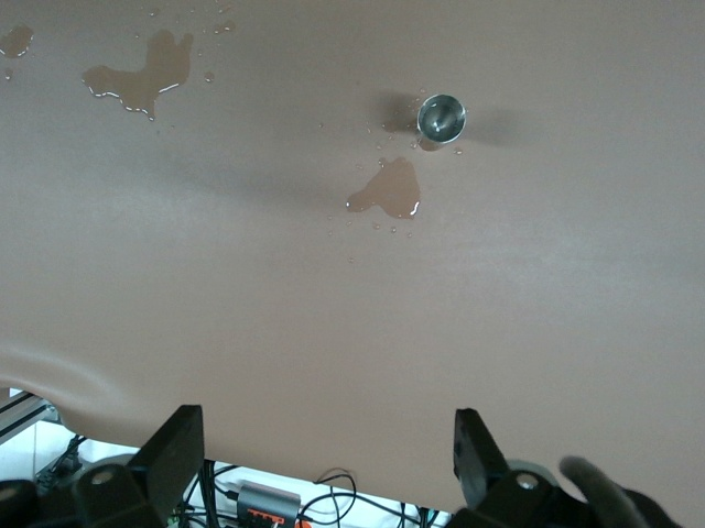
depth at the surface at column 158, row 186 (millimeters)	588
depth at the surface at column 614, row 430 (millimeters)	592
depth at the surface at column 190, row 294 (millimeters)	612
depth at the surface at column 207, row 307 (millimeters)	613
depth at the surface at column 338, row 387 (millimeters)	617
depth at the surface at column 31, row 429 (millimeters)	689
